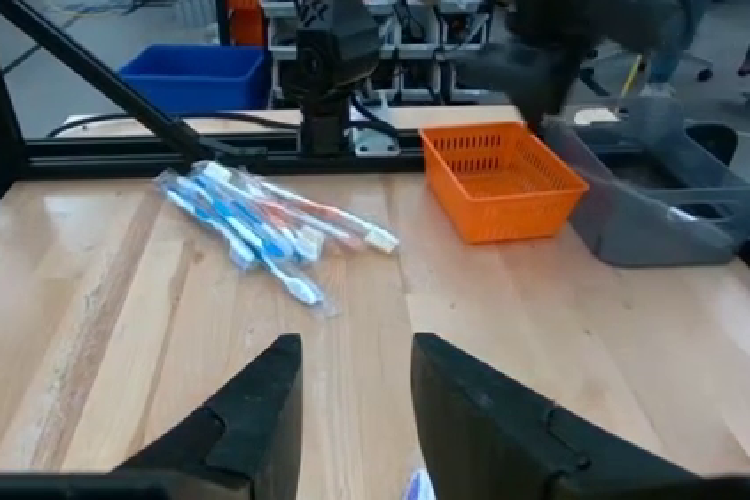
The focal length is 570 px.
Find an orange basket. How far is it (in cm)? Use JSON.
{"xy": [499, 176], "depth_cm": 61.9}
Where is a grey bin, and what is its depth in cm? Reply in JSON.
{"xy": [669, 211], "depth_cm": 46.1}
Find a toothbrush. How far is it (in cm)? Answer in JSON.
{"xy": [415, 497], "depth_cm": 32.8}
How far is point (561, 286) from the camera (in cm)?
47.7
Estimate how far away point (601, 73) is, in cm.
313.8
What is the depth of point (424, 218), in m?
0.566
